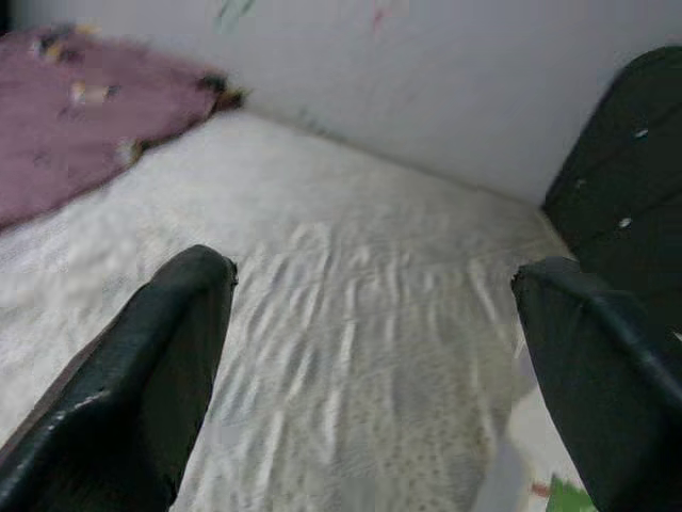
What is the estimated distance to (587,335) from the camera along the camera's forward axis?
7.3cm

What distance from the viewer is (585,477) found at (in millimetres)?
77

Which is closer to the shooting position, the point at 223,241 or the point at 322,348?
the point at 322,348

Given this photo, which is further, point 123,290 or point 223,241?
point 223,241

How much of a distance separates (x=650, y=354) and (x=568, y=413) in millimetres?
25

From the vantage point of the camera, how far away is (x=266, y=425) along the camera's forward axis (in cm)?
48.3

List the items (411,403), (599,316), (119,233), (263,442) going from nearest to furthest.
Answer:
(599,316), (263,442), (411,403), (119,233)

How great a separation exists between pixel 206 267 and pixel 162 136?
41.12 inches

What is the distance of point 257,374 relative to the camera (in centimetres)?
53.7

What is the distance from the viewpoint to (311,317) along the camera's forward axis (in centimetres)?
65.6

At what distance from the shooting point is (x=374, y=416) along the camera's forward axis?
0.536 m

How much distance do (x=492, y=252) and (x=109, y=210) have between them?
2.639ft

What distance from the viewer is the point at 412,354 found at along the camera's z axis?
0.654 metres

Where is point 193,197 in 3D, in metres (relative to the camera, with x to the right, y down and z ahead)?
(-0.288, -0.106, 0.851)

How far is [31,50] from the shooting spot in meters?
1.182

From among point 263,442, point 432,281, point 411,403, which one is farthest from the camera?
point 432,281

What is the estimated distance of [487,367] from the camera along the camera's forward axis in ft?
2.229

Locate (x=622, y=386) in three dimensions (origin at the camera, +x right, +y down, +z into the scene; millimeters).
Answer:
(42, 20, 65)

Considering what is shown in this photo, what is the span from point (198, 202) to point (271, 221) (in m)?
0.143

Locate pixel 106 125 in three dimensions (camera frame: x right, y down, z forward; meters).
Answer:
(-0.514, -0.278, 0.953)

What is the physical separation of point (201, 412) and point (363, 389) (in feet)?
1.661

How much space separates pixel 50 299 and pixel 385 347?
1.471 ft

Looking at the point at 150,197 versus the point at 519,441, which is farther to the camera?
the point at 150,197
